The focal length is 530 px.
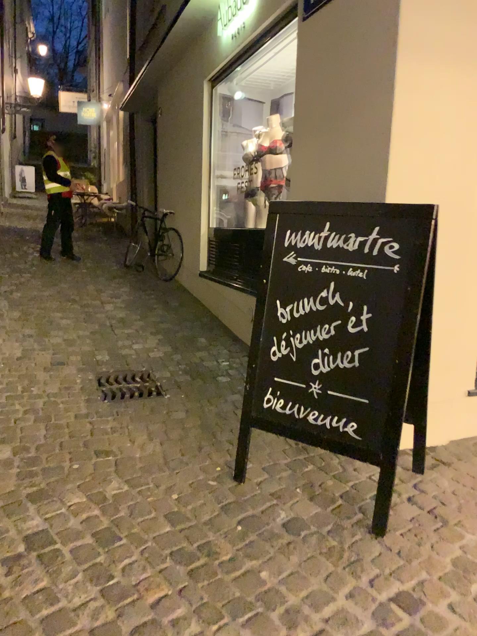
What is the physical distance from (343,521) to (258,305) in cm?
93

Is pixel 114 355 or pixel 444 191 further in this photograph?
pixel 114 355

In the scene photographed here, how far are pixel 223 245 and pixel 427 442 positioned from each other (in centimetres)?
268

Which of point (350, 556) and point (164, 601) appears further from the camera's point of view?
point (350, 556)

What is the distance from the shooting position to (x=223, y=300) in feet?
15.0

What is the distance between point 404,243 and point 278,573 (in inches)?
49.3

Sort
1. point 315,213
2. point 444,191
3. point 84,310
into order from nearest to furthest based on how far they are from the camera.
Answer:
point 315,213, point 444,191, point 84,310

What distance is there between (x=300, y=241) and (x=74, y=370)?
1.99m

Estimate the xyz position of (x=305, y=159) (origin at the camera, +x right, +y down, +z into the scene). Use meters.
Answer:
(0.40, -0.90, 3.11)

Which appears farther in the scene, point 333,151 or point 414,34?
point 333,151

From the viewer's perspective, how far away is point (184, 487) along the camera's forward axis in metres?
2.26

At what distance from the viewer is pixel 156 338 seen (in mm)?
4293

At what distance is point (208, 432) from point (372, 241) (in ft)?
4.41

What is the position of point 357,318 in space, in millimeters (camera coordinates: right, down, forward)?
(470, 27, 2061)

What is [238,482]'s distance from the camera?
7.57 feet

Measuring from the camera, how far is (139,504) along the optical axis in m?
2.11

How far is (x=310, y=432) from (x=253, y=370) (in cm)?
35

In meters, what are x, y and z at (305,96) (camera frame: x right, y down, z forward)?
(0.40, -1.26, 3.11)

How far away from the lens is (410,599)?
167 cm

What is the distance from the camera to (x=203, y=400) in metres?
3.15

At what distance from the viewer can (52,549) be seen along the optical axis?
1.83 m

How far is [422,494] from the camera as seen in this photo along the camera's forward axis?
7.40 ft

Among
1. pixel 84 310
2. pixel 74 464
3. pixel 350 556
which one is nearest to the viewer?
pixel 350 556
